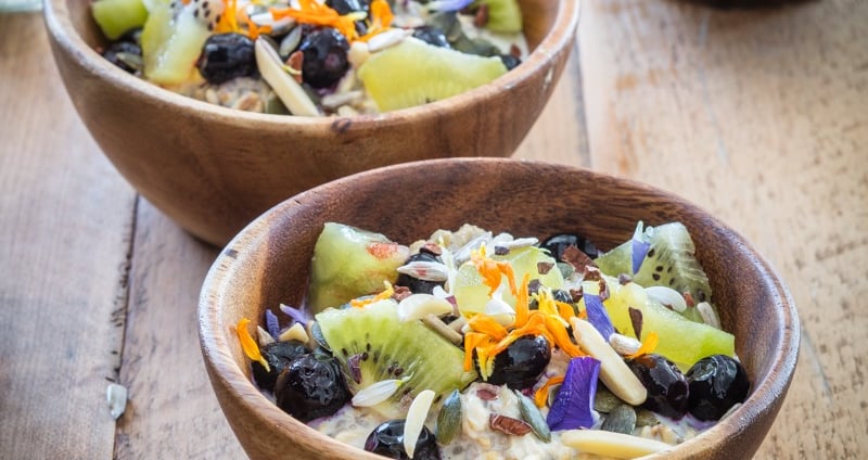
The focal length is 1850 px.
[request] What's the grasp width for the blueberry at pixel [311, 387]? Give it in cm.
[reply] Just about 1.5 centimeters.
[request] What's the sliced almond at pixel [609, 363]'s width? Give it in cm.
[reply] 0.5 centimeters or so.
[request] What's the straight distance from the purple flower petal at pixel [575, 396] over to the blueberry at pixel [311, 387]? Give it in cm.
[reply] roughly 5.5 centimeters
